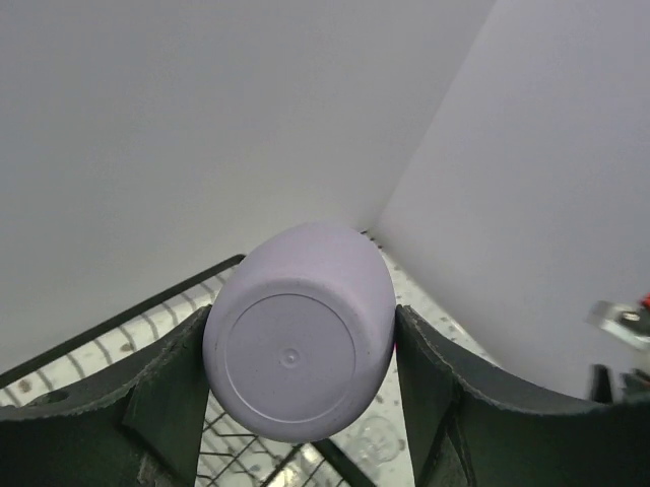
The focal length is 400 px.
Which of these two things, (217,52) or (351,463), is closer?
(217,52)

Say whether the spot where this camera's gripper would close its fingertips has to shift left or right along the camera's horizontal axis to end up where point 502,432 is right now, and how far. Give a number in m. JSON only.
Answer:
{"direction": "right", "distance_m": 0.033}

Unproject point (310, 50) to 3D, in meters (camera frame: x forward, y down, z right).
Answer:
(0.510, -0.255, -0.028)

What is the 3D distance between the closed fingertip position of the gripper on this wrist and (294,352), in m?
0.040

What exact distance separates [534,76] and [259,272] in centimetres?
75.0

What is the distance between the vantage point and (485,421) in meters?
0.062

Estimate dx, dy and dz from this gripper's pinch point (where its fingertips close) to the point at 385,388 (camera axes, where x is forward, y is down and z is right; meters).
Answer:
(0.558, 0.228, 0.104)

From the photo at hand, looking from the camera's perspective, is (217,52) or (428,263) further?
(428,263)

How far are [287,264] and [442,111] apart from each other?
81.3cm

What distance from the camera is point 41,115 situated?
356mm

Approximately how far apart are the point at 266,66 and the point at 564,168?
0.540 m

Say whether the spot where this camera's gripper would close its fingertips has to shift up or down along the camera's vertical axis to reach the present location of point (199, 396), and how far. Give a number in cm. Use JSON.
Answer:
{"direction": "down", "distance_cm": 2.0}

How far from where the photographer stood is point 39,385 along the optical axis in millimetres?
524

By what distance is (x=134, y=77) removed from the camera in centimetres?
38.8

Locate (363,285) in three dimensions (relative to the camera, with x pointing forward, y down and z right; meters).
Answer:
(0.118, 0.012, 0.009)

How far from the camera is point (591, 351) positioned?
2.435 feet

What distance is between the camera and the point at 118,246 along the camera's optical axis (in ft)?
1.705

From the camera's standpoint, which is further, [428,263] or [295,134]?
[428,263]

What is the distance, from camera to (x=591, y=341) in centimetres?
73.8

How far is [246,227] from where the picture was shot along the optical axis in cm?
67.9

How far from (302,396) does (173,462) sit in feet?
0.116

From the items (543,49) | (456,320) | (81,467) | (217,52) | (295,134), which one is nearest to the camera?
(81,467)

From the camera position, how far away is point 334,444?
0.536 meters

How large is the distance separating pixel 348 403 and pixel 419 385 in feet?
0.068

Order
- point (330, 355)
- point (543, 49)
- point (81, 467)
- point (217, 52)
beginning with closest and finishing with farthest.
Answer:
1. point (81, 467)
2. point (330, 355)
3. point (217, 52)
4. point (543, 49)

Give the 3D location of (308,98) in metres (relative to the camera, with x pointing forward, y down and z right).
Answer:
(0.567, -0.212, -0.033)

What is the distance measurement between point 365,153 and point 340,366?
2.290ft
